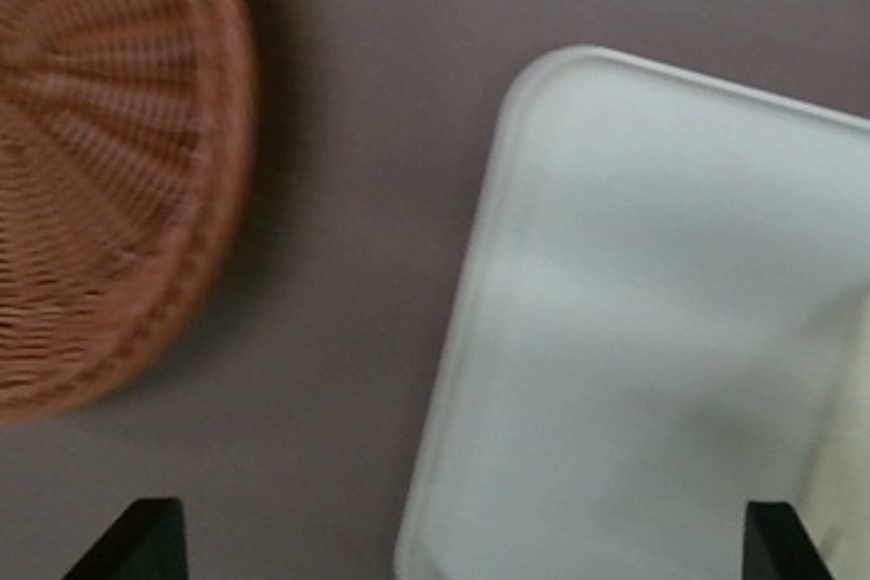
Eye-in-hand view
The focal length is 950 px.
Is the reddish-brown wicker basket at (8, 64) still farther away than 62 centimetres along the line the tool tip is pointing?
nope
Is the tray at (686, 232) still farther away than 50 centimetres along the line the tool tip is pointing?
nope
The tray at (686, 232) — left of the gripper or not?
nope
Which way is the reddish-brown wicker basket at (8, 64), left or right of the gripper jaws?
left
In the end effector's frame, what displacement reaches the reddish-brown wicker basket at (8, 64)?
21.3 centimetres to the left, 7.4 centimetres up, 25.1 centimetres forward
